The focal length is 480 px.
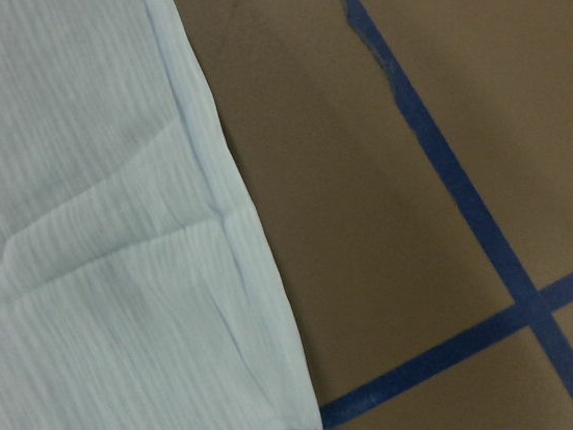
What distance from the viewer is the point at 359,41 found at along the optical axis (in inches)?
8.12

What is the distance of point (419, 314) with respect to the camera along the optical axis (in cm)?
20.1

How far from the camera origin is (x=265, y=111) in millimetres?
210

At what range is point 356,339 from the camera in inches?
8.01

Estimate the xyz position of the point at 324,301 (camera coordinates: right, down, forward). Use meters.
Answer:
(0.016, 0.037, 0.205)

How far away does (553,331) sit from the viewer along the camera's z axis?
19.5 cm

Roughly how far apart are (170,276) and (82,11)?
0.425 feet

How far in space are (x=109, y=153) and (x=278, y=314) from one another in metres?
0.105

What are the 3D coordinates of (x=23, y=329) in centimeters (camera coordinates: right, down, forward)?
(-12.0, 5.2, 21.8)

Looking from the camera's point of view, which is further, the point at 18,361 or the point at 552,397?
the point at 18,361

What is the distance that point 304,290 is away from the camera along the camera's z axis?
206mm

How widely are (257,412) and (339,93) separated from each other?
0.458 ft

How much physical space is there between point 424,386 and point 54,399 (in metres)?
0.161

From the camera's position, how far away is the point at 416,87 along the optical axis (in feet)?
0.666

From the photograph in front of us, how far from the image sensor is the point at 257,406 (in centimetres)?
20.4

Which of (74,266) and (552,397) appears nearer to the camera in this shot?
(552,397)

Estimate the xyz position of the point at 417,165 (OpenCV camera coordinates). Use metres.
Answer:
(0.055, -0.021, 0.202)

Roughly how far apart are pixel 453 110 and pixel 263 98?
0.266ft

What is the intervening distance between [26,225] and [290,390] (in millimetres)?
141

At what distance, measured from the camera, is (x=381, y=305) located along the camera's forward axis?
0.665ft
